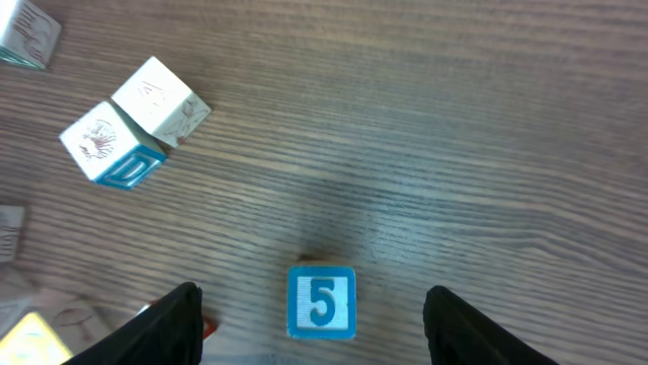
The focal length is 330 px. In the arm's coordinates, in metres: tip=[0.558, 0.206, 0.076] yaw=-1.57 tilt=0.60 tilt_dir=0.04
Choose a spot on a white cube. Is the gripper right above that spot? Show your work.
White cube: pixel (158, 100)
Where the gripper would land: (324, 280)
Error right in the picture ≈ -0.084 m
Error up in the picture ≈ 0.085 m
Picture right, in the arm's axes = (cos(yaw), sin(yaw)) = (cos(-1.57), sin(-1.57)) = (0.001, -1.000)
Picture up, in the arm's axes = (-sin(yaw), cos(yaw)) = (1.000, 0.001)
Move = error right · picture right + error up · picture up = -0.084 · (0.001, -1.000) + 0.085 · (1.000, 0.001) = (0.085, 0.084) m
New position = tip + move = (0.558, 0.206) + (0.085, 0.084) = (0.643, 0.290) m
Distance to move = √(0.085² + 0.084²) = 0.120 m
Lined up (within 0.02 m)? 0.120 ≥ 0.02, so no
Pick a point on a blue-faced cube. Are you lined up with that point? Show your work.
Blue-faced cube: pixel (117, 153)
Where the gripper would land: (324, 280)
Error right in the picture ≈ -0.102 m
Error up in the picture ≈ 0.058 m
Picture right, in the arm's axes = (cos(yaw), sin(yaw)) = (cos(-1.57), sin(-1.57)) = (0.001, -1.000)
Picture up, in the arm's axes = (-sin(yaw), cos(yaw)) = (1.000, 0.001)
Move = error right · picture right + error up · picture up = -0.102 · (0.001, -1.000) + 0.058 · (1.000, 0.001) = (0.058, 0.102) m
New position = tip + move = (0.558, 0.206) + (0.058, 0.102) = (0.616, 0.308) m
Distance to move = √(0.058² + 0.102²) = 0.117 m
Lined up (within 0.02 m)? 0.117 ≥ 0.02, so no
